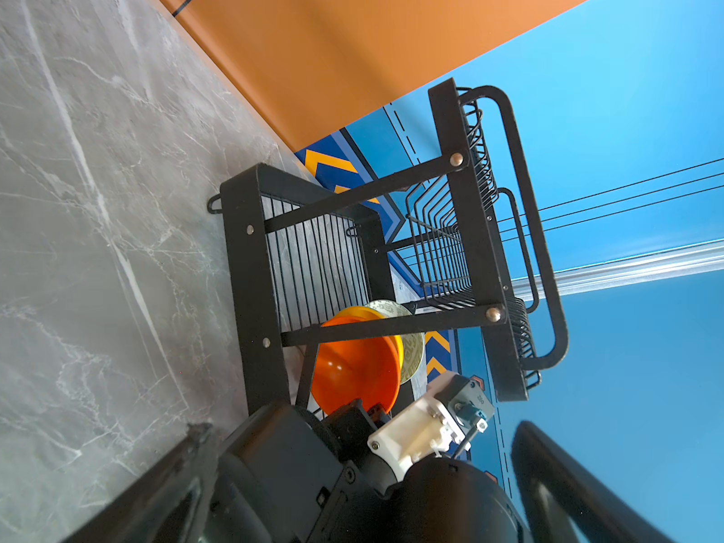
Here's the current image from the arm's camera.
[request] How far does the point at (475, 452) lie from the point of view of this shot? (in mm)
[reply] ~715 mm.
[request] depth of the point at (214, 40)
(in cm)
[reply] ~36.2 cm.
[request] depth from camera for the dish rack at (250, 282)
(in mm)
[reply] ~291 mm.
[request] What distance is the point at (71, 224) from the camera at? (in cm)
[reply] ~21.2 cm.
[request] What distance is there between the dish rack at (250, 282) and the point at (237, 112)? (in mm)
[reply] ~212 mm.
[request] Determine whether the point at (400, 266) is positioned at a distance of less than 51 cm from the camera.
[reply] No.
